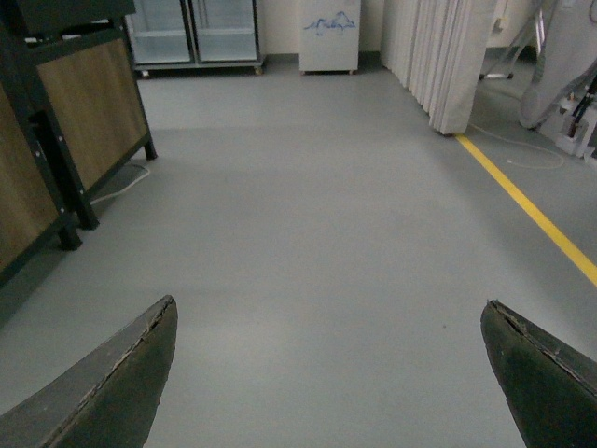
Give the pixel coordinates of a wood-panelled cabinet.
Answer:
(89, 104)

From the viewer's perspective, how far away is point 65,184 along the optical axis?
1215mm

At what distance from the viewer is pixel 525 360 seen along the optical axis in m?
0.08

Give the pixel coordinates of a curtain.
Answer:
[434,56]

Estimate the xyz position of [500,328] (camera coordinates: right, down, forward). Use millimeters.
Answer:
(50, 25, 91)

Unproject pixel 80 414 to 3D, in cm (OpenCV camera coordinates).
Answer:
(-3.7, 3.2, 6.2)

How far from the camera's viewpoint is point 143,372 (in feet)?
0.26

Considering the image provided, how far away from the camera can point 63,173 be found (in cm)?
119.6

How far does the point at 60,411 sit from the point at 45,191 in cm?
129.6

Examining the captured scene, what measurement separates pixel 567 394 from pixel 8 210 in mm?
1233

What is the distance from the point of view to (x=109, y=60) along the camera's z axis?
1.46 metres

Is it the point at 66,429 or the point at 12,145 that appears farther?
the point at 12,145

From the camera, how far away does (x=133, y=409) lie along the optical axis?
0.257ft

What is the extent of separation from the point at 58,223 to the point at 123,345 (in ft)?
4.34

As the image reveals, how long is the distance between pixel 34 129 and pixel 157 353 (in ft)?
4.33

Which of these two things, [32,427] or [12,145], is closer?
[32,427]

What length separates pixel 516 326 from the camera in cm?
8.6

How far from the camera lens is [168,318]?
0.303ft
